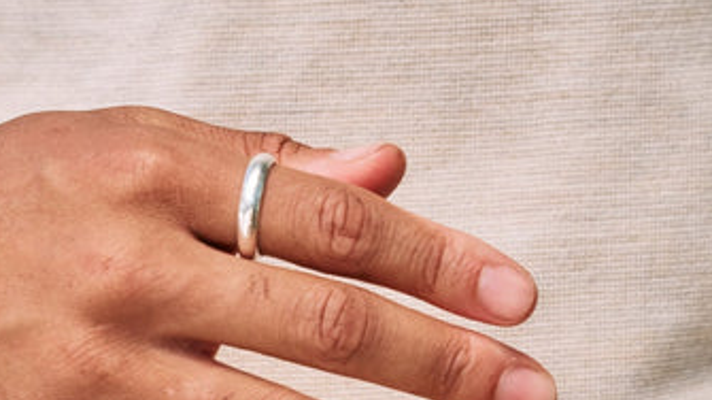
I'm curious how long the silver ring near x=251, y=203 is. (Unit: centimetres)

At full length, the silver ring near x=251, y=203 measures close to 2.2 centimeters.

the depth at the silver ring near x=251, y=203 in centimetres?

Looking through the camera, the silver ring near x=251, y=203 is about 54.8 centimeters away.

